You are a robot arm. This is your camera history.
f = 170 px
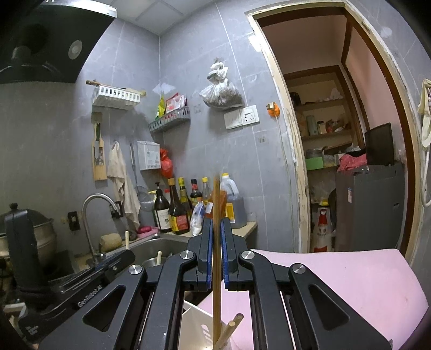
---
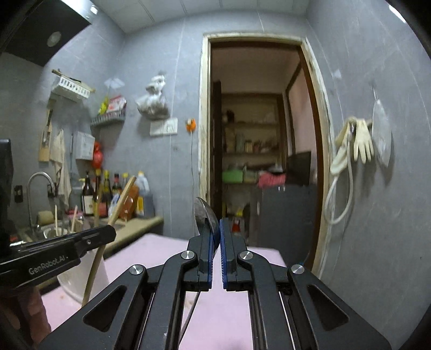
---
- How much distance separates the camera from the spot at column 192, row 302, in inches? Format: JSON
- {"value_in": 9.9}
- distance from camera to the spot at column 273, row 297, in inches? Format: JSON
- {"value_in": 2.0}
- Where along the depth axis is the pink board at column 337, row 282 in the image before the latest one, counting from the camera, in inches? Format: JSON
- {"value_in": 8.6}
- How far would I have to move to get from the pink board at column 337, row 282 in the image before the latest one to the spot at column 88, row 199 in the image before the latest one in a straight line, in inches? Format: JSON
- {"value_in": 30.0}
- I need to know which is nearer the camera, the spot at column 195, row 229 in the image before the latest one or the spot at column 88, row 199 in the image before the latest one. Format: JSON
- {"value": "spot at column 88, row 199 in the image before the latest one"}
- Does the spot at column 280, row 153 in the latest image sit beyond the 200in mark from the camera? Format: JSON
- {"value": false}
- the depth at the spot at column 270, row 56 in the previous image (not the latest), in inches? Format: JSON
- {"value_in": 24.9}
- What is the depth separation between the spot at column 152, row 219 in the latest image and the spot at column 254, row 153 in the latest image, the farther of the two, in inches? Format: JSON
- {"value_in": 49.5}
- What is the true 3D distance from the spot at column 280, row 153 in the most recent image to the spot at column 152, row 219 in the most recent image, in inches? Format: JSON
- {"value_in": 69.9}
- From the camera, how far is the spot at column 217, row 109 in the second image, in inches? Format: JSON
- {"value_in": 67.8}
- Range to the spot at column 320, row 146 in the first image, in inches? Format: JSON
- {"value_in": 64.0}
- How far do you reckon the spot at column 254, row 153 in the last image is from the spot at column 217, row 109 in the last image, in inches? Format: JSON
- {"value_in": 29.0}
